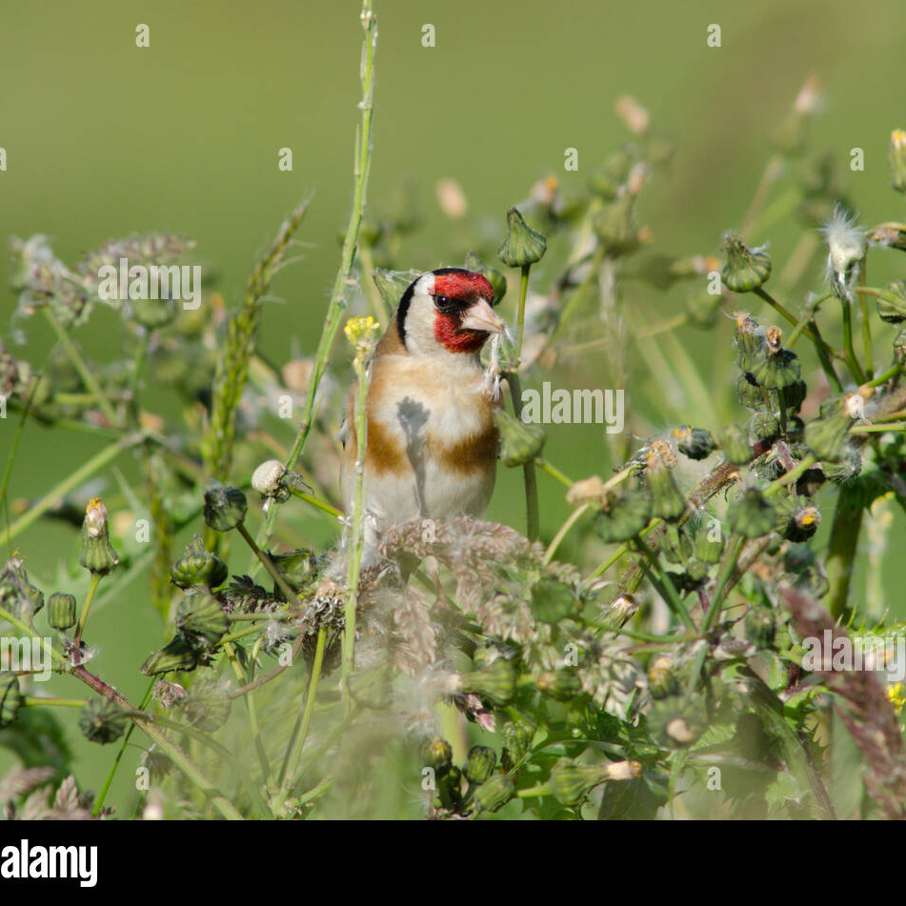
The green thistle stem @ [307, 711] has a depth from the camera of 46.0 cm.
